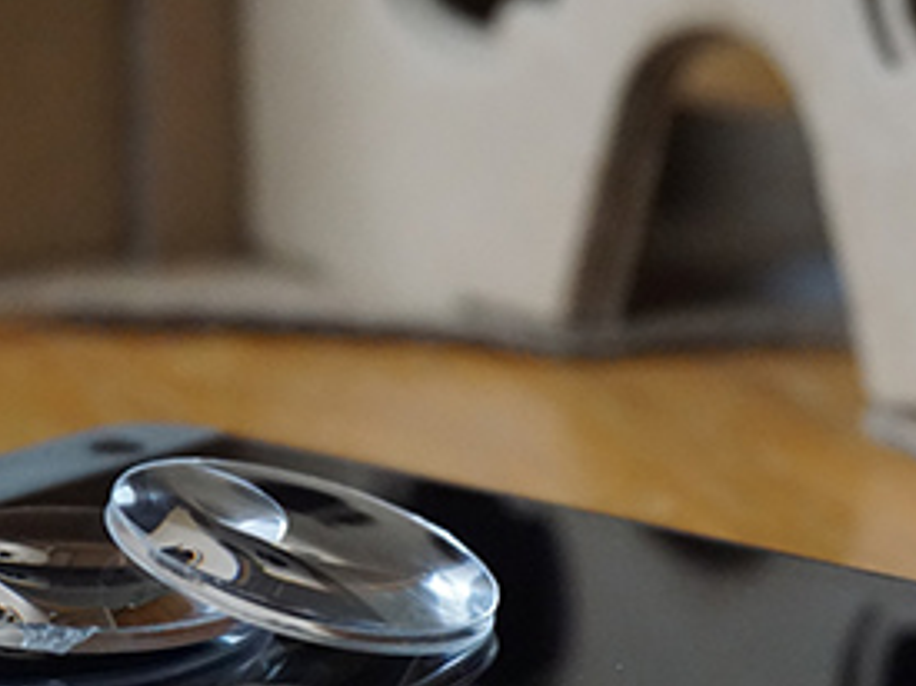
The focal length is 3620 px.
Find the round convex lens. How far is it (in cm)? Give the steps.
Position in the image: (301, 557)
Opposite edges: (111, 501), (491, 611)
Apparent span = √((491 − 111)² + (611 − 501)²) = 396 px
Actual span ≈ 2.5 cm
Distance from the camera = focal length × actual span / apparent span = 3620 × 2.5 / 396 = 22.9 cm
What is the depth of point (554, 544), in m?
0.245
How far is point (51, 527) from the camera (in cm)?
23.2
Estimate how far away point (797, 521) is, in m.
0.293
